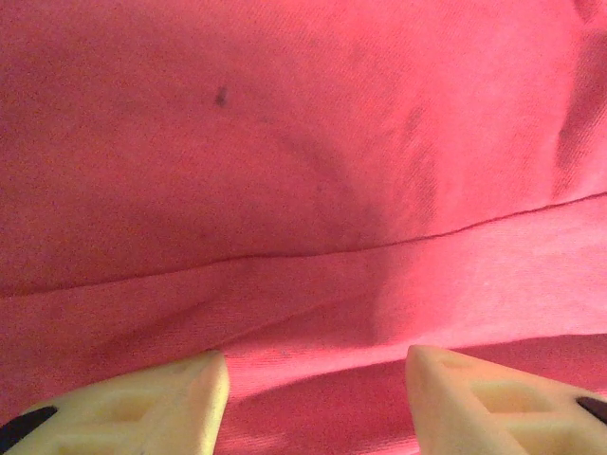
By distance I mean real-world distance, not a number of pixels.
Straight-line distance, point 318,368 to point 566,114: 0.096 m.
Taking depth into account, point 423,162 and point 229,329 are 0.063 m apart.
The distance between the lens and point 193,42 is 0.074 m.
